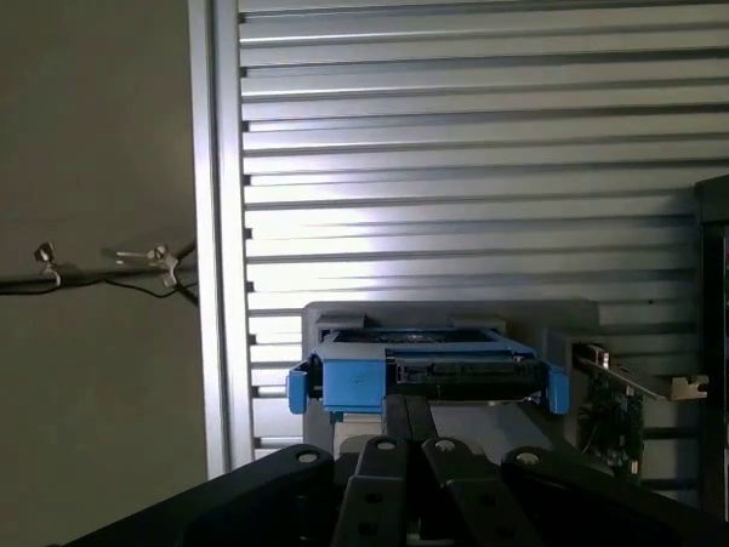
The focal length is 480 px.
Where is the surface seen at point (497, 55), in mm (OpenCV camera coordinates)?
(99, -161, 350)

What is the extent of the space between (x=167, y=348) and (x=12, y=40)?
2.931ft

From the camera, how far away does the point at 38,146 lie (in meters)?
1.225

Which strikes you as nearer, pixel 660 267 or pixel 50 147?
pixel 660 267

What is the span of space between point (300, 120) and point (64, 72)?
3.926ft

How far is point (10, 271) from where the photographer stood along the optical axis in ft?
4.052

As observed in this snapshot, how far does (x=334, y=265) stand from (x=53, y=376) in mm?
1208

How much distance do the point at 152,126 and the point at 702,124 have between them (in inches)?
47.31

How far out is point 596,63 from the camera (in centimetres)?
34.7

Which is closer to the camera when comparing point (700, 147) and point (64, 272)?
point (700, 147)

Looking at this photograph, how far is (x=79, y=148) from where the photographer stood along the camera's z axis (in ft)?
4.003

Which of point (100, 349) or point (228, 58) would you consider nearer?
point (228, 58)

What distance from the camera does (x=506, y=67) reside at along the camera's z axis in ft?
1.150

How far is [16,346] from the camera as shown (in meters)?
1.238

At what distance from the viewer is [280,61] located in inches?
14.07

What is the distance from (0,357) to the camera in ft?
4.075

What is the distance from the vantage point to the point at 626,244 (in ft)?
1.151

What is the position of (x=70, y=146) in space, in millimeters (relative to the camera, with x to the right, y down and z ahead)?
(-756, -328, 1221)

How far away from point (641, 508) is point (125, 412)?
136.3 cm

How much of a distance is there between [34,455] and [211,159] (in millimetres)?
1295

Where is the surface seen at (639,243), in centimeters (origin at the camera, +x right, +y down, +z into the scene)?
(20.4, -2.3, 35.0)
